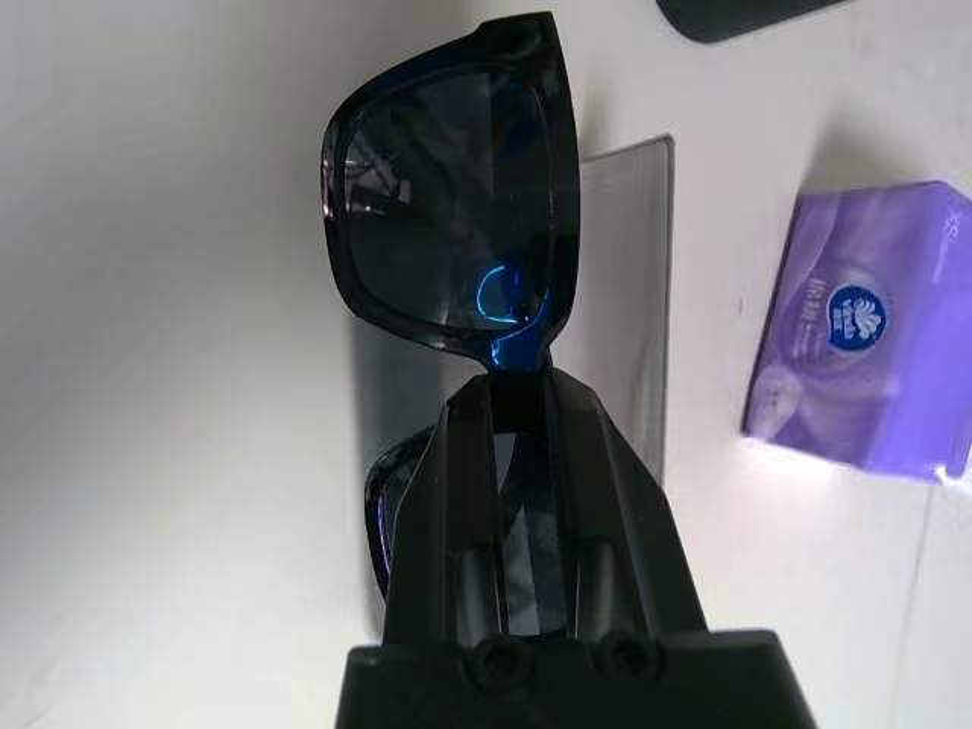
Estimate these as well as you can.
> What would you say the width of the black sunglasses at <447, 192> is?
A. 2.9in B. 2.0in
B.
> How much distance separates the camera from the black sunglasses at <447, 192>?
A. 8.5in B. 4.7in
B.
